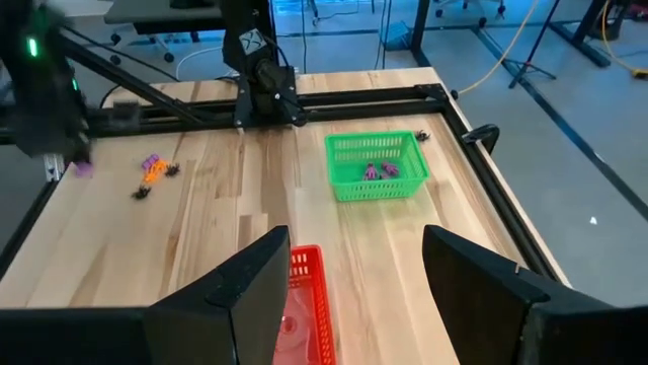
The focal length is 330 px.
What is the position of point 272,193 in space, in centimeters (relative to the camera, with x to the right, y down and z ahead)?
(-9.5, 1.8, 54.6)

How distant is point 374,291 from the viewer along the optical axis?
43.4cm

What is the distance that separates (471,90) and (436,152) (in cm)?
193.0

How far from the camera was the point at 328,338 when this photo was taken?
0.350 meters

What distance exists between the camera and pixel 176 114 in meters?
0.623

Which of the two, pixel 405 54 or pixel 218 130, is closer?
pixel 218 130

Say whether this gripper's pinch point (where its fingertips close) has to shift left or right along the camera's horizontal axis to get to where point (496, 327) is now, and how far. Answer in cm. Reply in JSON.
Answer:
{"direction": "right", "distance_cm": 2.4}

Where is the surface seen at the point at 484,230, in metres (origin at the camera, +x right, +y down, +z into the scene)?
(0.235, 0.074, 0.497)

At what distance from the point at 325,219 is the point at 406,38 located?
2.589 m

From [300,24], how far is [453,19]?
4.603 feet

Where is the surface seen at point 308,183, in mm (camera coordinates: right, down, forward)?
(-38, 2, 562)

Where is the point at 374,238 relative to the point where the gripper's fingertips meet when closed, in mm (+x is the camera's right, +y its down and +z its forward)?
(55, 66, 379)

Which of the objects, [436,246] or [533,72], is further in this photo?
[533,72]

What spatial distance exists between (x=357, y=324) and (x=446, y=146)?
0.377 meters

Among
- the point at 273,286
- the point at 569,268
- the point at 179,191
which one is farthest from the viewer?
the point at 569,268

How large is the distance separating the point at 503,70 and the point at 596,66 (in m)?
0.763

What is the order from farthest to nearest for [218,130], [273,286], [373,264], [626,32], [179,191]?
1. [626,32]
2. [218,130]
3. [179,191]
4. [373,264]
5. [273,286]

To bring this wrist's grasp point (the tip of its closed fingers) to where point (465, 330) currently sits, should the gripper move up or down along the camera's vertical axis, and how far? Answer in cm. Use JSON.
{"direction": "down", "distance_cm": 1.7}

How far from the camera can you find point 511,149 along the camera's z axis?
6.159 ft

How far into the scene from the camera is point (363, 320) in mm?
408

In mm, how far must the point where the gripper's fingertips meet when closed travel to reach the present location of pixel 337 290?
349

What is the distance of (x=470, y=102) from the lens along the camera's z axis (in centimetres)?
218.6

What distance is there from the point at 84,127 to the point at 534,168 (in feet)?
6.486

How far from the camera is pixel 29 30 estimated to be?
0.340 m

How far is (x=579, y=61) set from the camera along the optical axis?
256.6cm

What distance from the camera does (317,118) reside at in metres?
0.671

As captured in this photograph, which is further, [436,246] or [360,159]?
[360,159]
